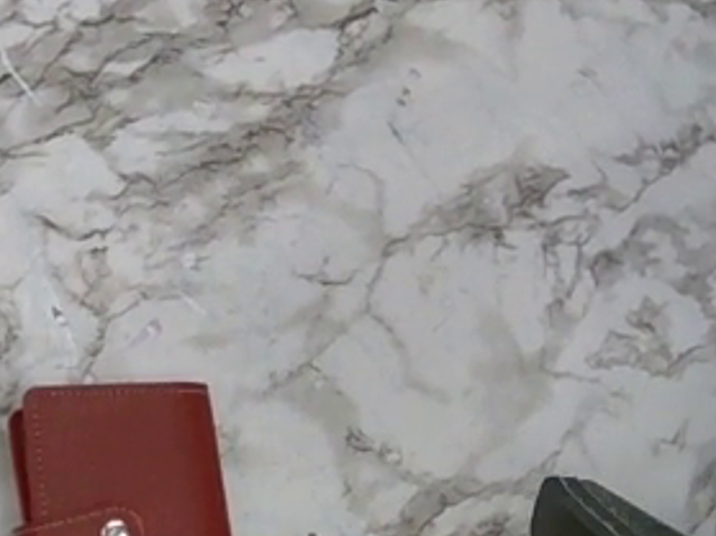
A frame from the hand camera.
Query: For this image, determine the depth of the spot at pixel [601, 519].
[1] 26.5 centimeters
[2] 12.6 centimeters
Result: 2
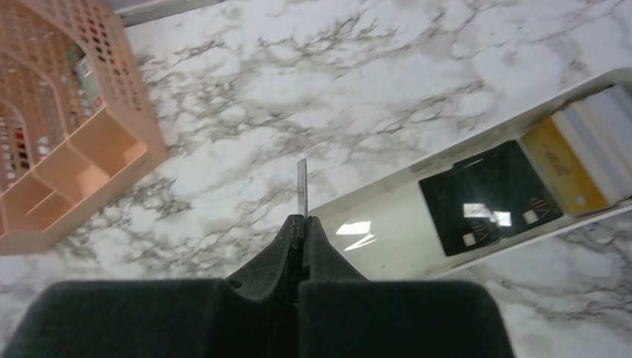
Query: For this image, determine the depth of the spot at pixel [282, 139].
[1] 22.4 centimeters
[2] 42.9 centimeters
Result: 2
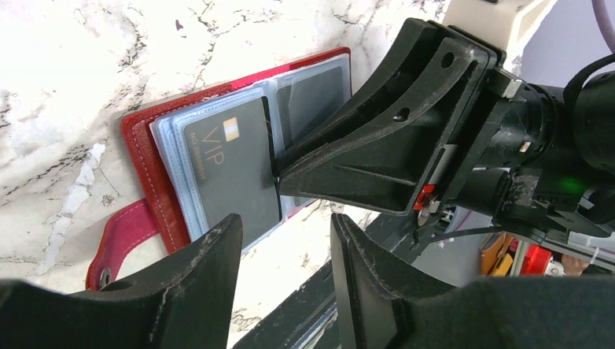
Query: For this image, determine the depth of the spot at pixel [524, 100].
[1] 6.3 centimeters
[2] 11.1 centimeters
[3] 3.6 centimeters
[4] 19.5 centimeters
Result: 4
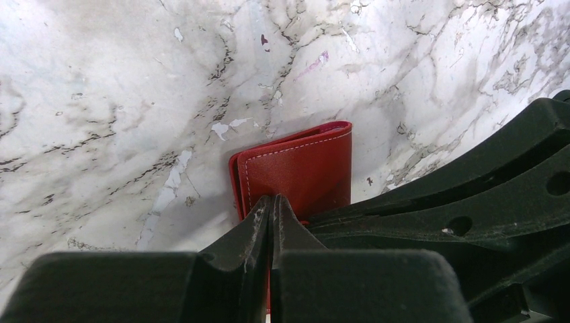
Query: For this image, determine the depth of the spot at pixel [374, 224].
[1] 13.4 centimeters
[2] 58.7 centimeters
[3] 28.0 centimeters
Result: 1
